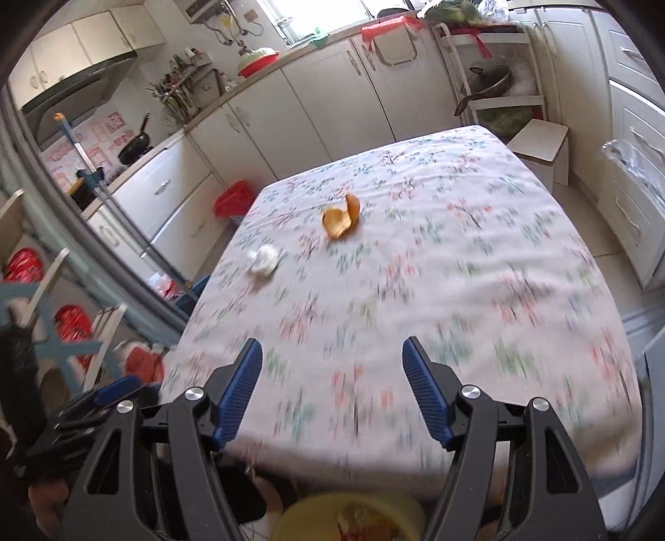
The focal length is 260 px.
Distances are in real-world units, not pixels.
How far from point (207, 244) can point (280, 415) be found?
4.681 ft

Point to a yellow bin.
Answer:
[353,516]

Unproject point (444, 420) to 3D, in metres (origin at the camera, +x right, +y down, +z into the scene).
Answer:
(0.034, 0.043, 0.064)

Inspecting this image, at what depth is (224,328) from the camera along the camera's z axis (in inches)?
11.64

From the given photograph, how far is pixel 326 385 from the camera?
0.192 m

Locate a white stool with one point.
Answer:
(540, 146)

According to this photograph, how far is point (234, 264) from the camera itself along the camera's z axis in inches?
15.44

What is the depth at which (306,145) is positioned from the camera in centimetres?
126.4

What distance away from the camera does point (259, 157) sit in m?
1.359

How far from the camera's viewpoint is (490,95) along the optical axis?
2.138 ft

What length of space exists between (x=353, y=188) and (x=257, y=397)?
12.74 inches

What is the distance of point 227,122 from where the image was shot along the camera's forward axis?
46.46 inches

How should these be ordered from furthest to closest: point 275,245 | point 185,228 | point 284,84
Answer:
1. point 185,228
2. point 284,84
3. point 275,245

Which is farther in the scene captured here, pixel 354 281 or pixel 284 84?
pixel 284 84

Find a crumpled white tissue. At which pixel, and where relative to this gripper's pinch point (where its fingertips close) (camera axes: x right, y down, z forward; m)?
(265, 259), offset (-0.091, -0.063, 0.205)

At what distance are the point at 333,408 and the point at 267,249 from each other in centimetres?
23.6

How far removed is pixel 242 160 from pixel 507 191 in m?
1.511

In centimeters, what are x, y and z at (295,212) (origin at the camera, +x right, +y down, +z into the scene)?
(-6.1, -11.0, 41.3)

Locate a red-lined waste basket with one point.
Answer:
[233,202]

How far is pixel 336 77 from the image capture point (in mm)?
936

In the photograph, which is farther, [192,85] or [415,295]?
[192,85]

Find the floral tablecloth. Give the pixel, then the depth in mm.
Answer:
[416, 291], 214 mm
